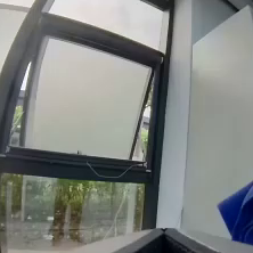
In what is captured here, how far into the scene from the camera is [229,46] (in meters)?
0.66

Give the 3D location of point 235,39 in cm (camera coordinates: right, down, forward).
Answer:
(45.8, -40.7, 63.6)

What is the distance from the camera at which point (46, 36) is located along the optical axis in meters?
1.03

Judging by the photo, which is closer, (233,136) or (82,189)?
(233,136)

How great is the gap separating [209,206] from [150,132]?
1.974ft

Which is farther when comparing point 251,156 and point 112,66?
point 112,66

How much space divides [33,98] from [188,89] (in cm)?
89.6

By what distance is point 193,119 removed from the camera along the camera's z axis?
0.82m

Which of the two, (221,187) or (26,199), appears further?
(26,199)

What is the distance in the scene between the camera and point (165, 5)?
4.453 feet

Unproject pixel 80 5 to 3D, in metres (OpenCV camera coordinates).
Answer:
(-0.354, -0.856, 1.136)

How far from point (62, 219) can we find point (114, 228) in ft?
1.17

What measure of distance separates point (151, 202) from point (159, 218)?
10.9 centimetres

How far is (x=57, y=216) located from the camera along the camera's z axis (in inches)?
38.77

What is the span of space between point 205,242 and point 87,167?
2.978 ft

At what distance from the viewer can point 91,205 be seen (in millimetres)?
1059

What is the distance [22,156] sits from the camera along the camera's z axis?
0.82 metres

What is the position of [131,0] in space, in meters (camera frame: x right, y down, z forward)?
(0.000, -1.028, 1.287)

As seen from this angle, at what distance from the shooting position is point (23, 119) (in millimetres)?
977

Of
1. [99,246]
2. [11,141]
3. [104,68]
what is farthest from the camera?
[104,68]

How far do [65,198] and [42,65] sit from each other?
2.710 ft

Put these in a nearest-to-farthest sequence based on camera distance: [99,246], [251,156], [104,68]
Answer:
[99,246], [251,156], [104,68]

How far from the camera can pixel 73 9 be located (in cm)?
110.9
